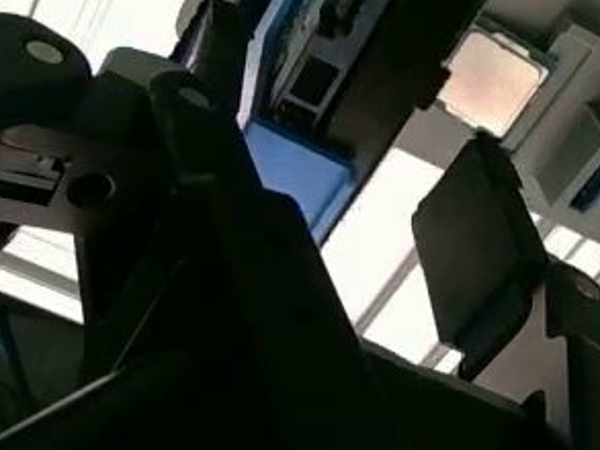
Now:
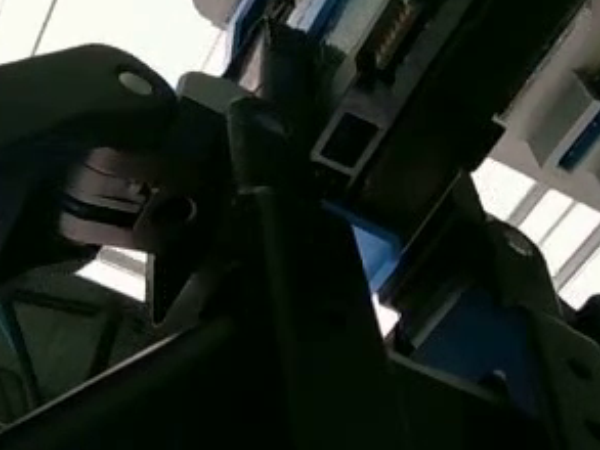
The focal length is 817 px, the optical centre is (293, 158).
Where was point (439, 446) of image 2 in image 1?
on the gripper
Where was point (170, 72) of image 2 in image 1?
hidden
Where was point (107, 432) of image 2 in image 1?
on the gripper
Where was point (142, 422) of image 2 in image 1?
on the gripper
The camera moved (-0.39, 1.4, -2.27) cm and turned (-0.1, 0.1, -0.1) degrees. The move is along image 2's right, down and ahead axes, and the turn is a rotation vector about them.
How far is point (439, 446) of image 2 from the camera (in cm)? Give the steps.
In image 1: it moves with the camera, so can't triangulate
Depth by eye ~ 8.2 cm
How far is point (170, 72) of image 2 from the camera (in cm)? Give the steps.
In image 1: hidden, so can't triangulate
Depth by eye ~ 33.4 cm
